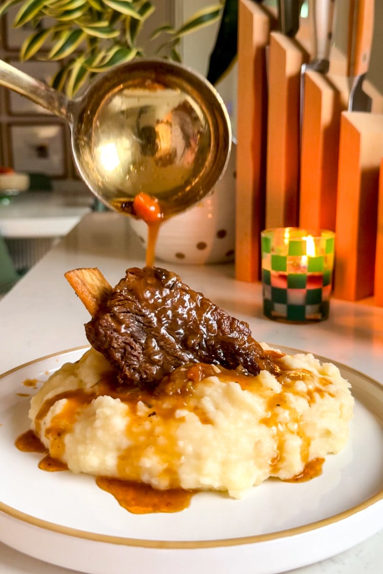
Guess how far the checkered glass candle holder at 296,273 is from the lens.
(a) 1.562 m
(b) 0.746 m
(c) 1.080 m
(d) 2.260 m
Answer:
(b) 0.746 m
Guess how far the mashed potato at 195,424 is from the lens.
(a) 0.211 m
(b) 0.495 m
(c) 0.323 m
Answer:
(b) 0.495 m
Guess how far the knife block at 282,130 is from the lens.
(a) 0.800 m
(b) 1.295 m
Answer:
(a) 0.800 m
Guess how far the polka dot jar at 199,227 is from the lens.
(a) 0.916 m
(b) 0.551 m
Answer:
(a) 0.916 m
